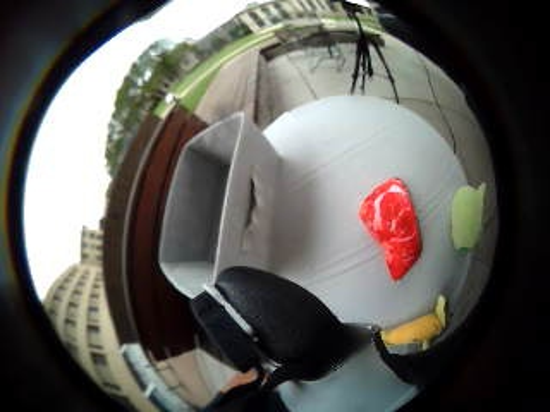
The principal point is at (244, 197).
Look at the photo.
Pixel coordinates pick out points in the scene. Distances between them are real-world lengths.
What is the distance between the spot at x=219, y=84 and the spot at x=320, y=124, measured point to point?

Roughly 264.0 centimeters.

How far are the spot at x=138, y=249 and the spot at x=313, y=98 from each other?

Roughly 211.7 centimeters in a straight line.

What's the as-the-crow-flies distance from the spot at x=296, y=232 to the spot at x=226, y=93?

Roughly 210.3 centimeters.

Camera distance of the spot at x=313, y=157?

Estimated at 29.5 centimeters.

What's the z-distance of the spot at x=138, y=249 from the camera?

The spot at x=138, y=249 sits about 75.7 centimeters away.

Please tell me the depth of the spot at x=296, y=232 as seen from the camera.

Roughly 27.6 centimeters from the viewpoint.

